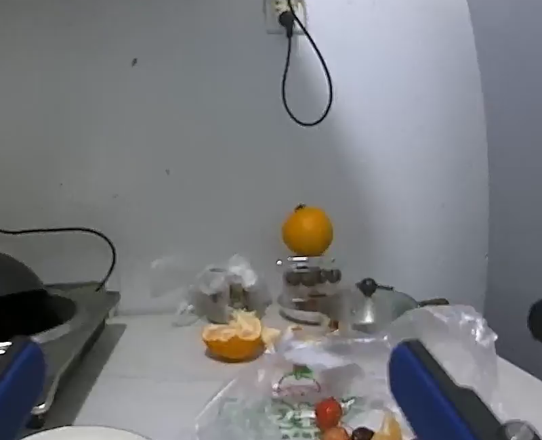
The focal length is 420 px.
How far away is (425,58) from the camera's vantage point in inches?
36.90

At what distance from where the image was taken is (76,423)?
0.414 metres

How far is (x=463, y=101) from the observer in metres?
0.972

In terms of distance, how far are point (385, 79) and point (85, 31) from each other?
2.240ft

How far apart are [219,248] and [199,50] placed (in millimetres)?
423

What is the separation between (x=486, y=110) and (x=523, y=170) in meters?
0.156

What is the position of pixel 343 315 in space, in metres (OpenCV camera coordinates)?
(0.112, 0.142, 0.612)

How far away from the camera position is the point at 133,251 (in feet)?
2.692

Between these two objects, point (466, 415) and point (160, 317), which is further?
point (160, 317)

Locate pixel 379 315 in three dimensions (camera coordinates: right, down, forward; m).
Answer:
(0.174, 0.148, 0.627)

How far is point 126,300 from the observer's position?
82.4 cm

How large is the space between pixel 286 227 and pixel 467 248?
21.65 inches

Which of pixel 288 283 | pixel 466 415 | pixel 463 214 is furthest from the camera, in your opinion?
pixel 463 214

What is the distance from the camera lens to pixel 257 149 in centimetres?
86.2

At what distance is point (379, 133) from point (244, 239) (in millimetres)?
392

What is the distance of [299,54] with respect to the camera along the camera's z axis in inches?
34.08

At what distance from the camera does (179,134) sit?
82.3cm

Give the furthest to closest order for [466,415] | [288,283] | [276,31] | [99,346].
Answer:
[276,31], [288,283], [99,346], [466,415]

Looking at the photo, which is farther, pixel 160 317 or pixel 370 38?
pixel 370 38

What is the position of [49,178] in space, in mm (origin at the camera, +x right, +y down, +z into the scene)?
(-453, -89, 767)

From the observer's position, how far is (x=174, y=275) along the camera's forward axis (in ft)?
2.761

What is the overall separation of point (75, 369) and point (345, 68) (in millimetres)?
814

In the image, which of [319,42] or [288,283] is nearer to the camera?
[288,283]
